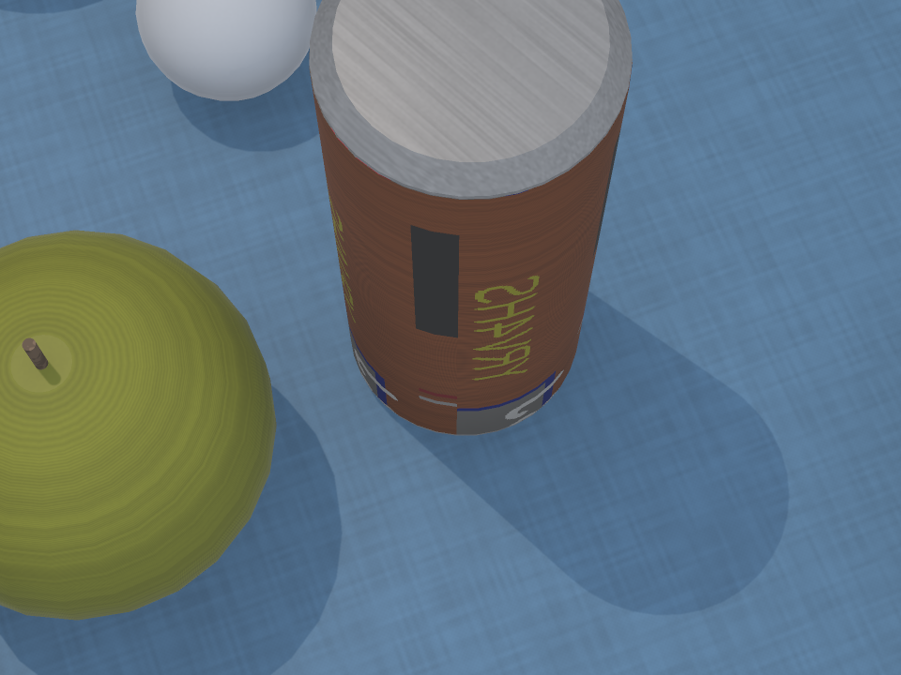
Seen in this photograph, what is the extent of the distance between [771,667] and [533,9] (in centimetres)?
16.8

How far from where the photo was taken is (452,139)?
26.9 centimetres

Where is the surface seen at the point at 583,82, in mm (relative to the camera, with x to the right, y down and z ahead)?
(21, -41, 273)

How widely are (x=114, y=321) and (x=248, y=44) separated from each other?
0.306ft

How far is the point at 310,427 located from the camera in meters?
0.393

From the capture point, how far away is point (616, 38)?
0.910 ft

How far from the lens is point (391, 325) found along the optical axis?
1.100 ft

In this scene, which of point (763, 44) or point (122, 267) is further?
point (763, 44)

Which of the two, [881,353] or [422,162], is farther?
[881,353]

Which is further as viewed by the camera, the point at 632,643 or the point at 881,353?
the point at 881,353

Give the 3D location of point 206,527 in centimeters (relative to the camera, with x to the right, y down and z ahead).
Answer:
(-4.8, 3.7, 33.4)

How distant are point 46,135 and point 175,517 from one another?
5.26 inches

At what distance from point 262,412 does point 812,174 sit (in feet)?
0.508

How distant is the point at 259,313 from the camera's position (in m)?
0.403

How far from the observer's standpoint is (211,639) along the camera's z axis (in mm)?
376

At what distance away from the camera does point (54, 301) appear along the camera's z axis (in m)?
0.326

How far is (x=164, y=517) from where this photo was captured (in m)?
0.326

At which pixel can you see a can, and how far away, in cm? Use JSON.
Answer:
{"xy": [467, 192], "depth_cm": 27.0}
